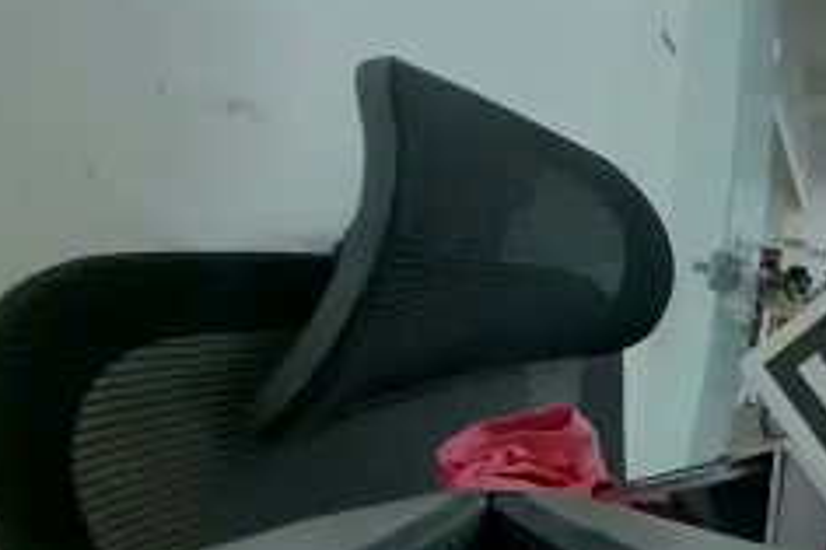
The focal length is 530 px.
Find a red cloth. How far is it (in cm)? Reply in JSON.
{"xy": [526, 460], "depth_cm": 22.7}
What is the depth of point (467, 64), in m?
0.467
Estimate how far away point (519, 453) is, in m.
0.231
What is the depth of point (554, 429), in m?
0.245
